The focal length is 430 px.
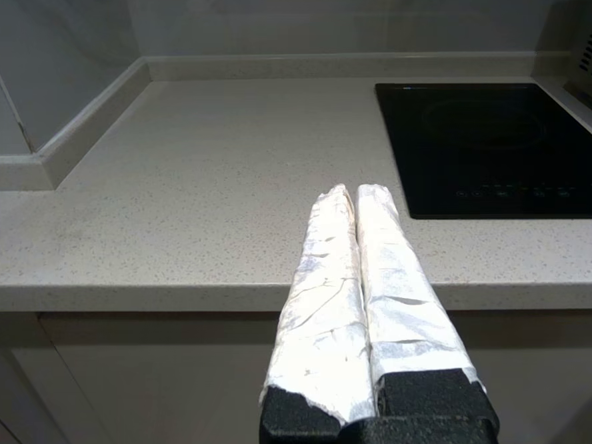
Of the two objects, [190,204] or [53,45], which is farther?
[53,45]

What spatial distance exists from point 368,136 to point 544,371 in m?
0.405

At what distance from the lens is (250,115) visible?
0.757 meters

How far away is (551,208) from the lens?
1.643 feet

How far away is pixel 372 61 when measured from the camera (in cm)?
87.6

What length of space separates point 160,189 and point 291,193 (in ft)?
0.565

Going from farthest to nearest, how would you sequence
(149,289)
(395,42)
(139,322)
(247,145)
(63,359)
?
(395,42)
(247,145)
(63,359)
(139,322)
(149,289)

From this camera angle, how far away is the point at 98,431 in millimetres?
684

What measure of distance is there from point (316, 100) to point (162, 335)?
0.496m

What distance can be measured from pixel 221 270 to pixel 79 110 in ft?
1.307

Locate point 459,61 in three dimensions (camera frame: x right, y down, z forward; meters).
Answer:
(0.330, -0.324, 0.866)

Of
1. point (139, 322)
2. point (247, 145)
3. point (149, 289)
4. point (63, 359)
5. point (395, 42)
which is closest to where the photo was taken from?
point (149, 289)

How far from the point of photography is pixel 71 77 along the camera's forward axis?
65.3 cm

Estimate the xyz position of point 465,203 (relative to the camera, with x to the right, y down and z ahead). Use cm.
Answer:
(20.4, -2.3, 51.7)

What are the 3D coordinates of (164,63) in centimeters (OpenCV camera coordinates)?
(-27.0, -32.8, 90.9)

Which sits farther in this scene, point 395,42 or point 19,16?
point 395,42

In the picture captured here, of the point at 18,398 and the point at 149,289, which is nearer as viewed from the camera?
the point at 149,289

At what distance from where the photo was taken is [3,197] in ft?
1.885

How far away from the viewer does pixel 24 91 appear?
1.792 ft

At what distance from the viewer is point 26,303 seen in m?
0.467

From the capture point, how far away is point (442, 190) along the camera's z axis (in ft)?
1.779

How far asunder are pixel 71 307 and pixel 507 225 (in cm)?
48.5

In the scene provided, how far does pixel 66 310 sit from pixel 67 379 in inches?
7.31
